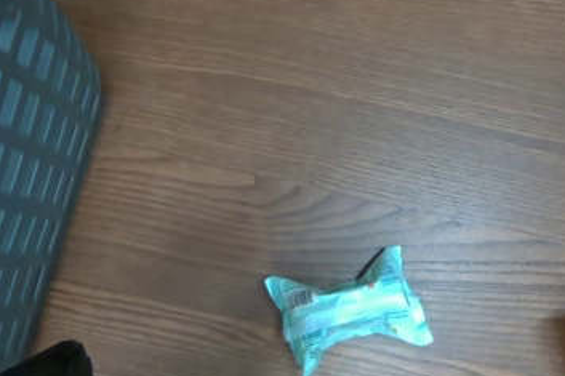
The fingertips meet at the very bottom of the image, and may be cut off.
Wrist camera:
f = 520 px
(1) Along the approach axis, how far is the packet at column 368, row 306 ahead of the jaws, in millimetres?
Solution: 254 millimetres.
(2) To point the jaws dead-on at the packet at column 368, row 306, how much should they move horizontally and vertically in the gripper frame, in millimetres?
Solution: 7 millimetres right, then 189 millimetres down.
